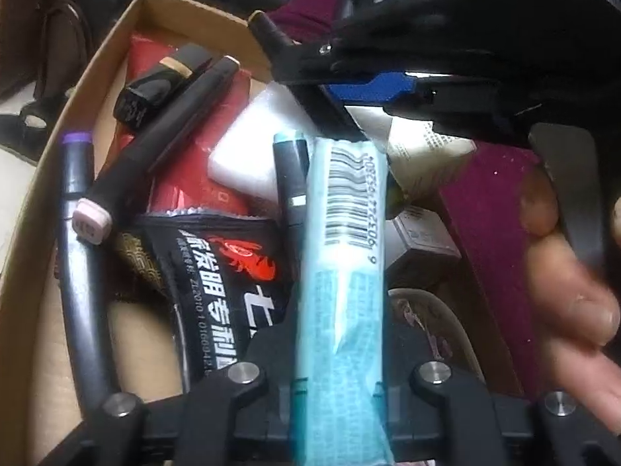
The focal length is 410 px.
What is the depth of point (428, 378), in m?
0.08
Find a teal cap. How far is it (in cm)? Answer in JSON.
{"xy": [292, 178], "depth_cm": 15.1}
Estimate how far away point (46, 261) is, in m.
0.12
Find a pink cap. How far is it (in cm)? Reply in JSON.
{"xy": [92, 222], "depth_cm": 10.2}
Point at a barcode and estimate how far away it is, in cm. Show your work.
Pixel: (348, 198)
Endpoints: (326, 197), (375, 198)
Span in pixels = √((375 − 326)² + (198 − 197)²) = 49 px
True span ≈ 1.3 cm
Distance = focal length × true span / span in pixels = 410 × 1.3 / 49 = 10.9 cm
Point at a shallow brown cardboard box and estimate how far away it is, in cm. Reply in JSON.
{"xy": [13, 271], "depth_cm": 8.7}
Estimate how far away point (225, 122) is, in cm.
19.5
